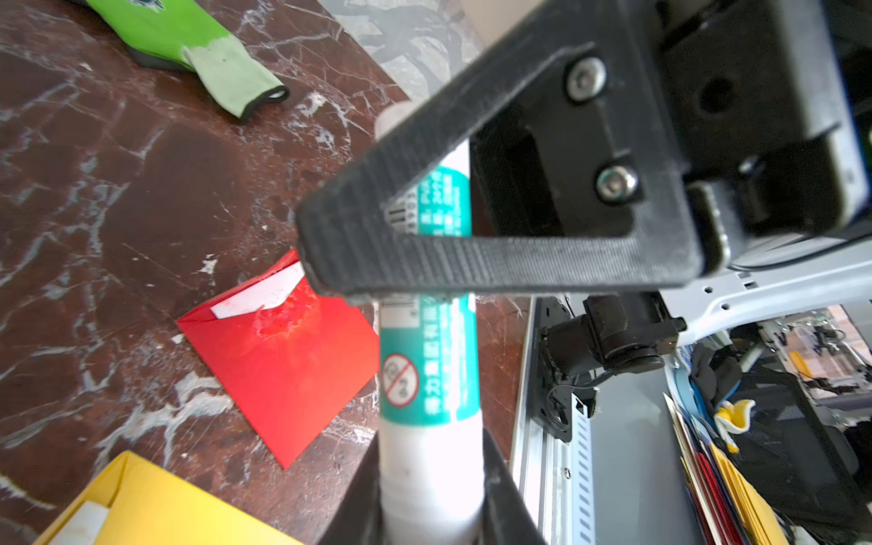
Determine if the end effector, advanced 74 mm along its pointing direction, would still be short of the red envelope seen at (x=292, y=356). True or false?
true

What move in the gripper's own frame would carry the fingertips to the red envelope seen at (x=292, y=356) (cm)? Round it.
left 10 cm / down 6 cm / forward 11 cm

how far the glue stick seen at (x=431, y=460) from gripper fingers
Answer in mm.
36 mm

